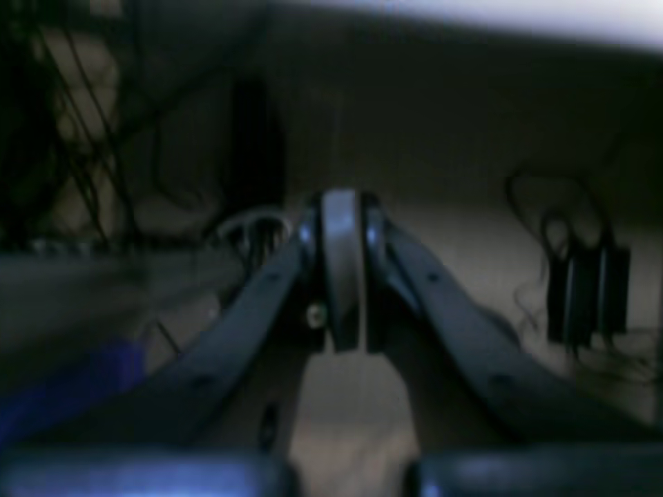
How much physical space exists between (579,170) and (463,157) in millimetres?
221

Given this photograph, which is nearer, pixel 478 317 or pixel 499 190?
pixel 478 317

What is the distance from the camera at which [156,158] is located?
59.8 cm

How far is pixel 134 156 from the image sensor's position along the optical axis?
0.595m

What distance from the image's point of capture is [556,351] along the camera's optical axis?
2.164 feet

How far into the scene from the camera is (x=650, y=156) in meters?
0.654

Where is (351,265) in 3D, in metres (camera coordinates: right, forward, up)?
(0.005, 0.092, -0.004)

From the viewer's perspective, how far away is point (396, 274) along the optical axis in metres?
0.084

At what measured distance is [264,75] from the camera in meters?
0.605

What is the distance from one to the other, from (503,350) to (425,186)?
23.44 inches

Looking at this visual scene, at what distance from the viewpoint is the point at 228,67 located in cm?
60.1

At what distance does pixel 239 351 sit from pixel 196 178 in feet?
1.925

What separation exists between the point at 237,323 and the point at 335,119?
23.16 inches

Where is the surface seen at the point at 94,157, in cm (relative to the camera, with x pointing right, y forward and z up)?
(-35.2, 58.9, 13.7)

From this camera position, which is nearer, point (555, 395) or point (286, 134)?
point (555, 395)

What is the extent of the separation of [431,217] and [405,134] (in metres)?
0.145

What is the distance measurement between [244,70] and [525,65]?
473mm

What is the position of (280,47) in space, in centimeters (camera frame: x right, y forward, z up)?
(-7.9, 60.5, 31.9)

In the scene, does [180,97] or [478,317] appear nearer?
[478,317]

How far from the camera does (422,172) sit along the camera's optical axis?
62.8 centimetres

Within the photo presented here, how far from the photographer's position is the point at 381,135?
2.037 feet
